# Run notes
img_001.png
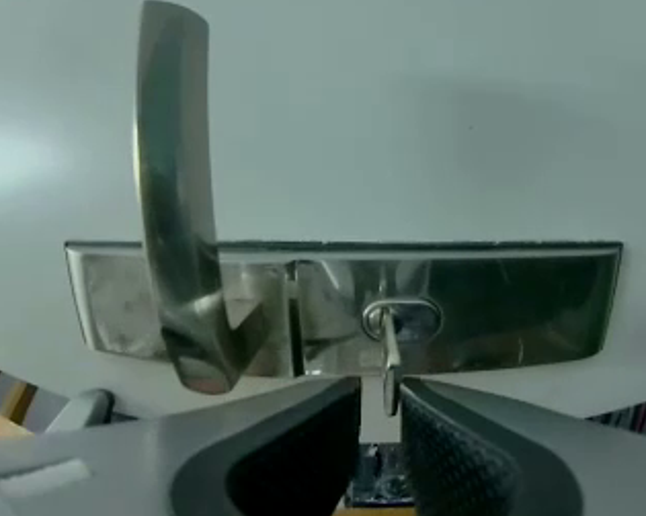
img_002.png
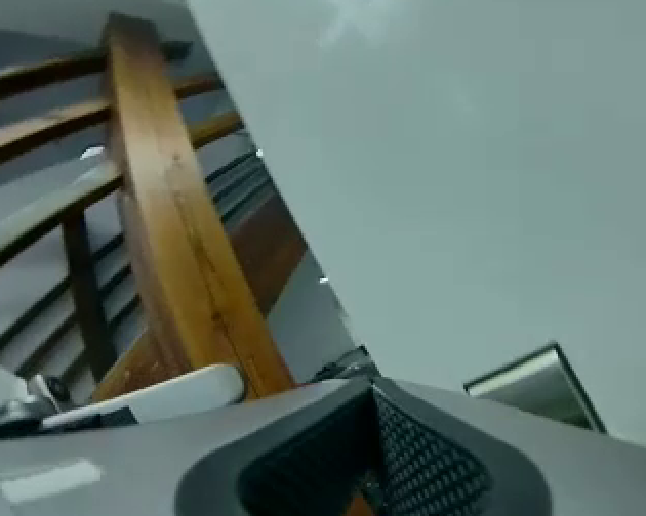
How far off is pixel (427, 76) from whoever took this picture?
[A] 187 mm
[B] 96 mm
[A]

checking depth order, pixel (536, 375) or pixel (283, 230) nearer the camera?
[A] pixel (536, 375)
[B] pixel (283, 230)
[A]

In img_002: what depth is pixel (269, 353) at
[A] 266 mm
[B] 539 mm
[B]

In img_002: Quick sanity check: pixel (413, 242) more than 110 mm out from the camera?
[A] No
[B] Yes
[B]

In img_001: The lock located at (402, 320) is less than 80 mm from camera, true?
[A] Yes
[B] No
[B]

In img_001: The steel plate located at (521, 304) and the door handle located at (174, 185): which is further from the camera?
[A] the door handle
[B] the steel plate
[B]

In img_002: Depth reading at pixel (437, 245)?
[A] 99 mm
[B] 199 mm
[B]

